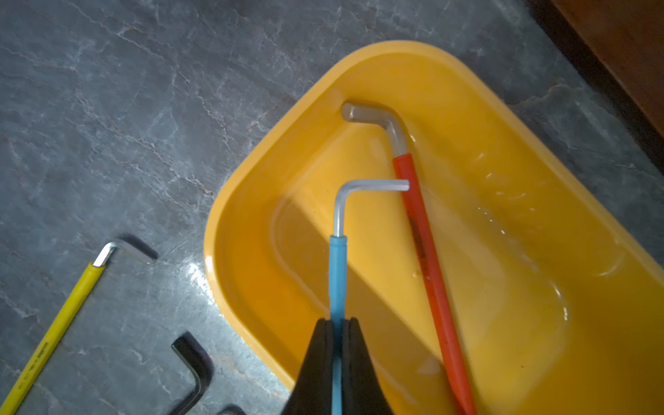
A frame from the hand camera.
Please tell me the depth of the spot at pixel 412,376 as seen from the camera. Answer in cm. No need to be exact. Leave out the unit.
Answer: 17
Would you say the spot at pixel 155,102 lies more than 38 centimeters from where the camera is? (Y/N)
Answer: N
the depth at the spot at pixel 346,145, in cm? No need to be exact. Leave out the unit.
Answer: 17
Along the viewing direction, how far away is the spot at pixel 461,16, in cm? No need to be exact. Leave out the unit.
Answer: 17
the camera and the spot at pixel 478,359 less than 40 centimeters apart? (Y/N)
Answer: Y
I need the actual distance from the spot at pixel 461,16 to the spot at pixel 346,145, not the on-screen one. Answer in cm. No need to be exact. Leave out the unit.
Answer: 13
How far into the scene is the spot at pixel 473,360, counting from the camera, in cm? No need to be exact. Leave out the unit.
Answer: 17
